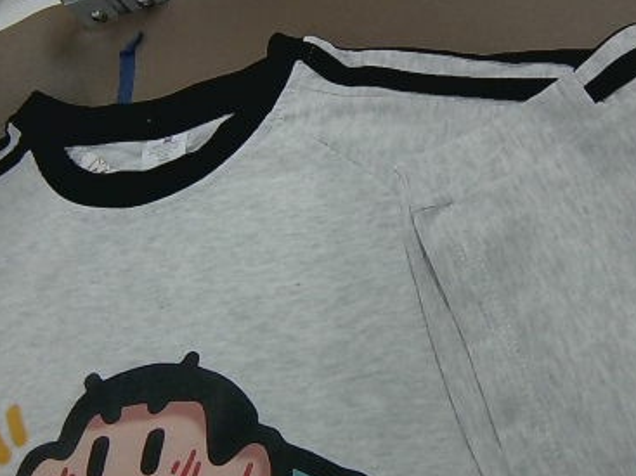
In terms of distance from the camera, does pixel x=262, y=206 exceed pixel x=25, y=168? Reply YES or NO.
NO
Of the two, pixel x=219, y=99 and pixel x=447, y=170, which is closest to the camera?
Pixel x=447, y=170
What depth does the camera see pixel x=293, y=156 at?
~40.2 centimeters
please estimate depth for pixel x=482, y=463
~29.6 centimeters
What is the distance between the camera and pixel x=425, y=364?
~32.5 centimeters
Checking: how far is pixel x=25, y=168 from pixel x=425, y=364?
~27.9 centimeters
